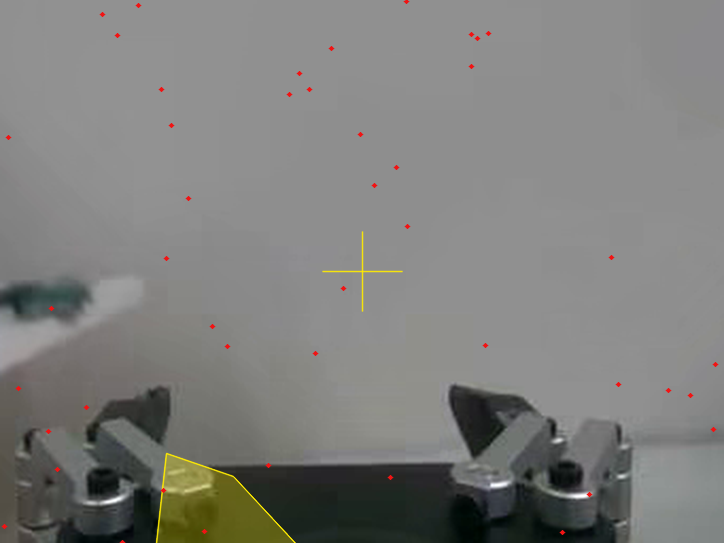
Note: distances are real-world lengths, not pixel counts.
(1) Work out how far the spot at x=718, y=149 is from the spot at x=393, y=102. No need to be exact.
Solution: 256 mm
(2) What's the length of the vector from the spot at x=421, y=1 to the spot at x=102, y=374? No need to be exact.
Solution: 482 mm
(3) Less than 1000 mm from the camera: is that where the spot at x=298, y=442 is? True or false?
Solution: true
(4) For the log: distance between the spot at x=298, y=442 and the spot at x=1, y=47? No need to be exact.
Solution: 503 mm
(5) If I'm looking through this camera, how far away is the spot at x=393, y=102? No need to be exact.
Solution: 616 mm
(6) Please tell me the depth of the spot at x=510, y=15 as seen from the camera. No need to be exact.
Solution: 584 mm
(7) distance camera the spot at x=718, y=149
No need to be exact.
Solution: 579 mm
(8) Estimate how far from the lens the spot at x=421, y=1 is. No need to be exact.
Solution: 593 mm
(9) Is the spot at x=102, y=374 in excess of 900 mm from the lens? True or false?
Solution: false
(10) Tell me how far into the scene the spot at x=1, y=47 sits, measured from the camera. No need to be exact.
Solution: 671 mm
